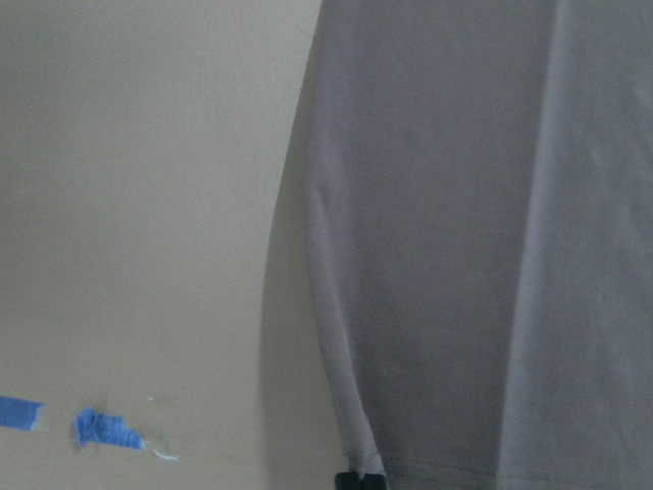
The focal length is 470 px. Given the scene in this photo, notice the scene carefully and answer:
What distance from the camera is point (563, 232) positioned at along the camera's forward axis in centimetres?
21.5

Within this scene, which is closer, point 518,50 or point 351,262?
point 351,262

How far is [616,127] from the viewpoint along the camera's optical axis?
0.224 meters

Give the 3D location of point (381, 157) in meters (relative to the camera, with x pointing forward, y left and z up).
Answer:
(0.204, -0.023, 0.039)

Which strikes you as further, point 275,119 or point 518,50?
point 518,50

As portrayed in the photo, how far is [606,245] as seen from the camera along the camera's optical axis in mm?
218

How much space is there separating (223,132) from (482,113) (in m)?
0.114

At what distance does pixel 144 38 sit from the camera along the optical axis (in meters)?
0.191

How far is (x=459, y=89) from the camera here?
0.698 feet

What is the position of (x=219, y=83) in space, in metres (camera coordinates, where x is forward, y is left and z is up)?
(0.195, 0.044, 0.068)

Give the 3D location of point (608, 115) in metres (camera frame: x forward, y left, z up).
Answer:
(0.224, -0.133, 0.062)

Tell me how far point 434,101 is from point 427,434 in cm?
14.3

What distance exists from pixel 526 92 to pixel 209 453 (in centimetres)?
20.7

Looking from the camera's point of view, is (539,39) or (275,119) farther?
(539,39)

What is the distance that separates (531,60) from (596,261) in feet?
0.320

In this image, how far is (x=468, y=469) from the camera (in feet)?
0.651

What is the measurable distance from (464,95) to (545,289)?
0.094 metres

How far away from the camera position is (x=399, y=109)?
207mm

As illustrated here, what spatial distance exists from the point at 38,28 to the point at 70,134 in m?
0.044

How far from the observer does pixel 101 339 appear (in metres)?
0.179

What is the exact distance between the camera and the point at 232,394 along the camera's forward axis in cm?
18.5
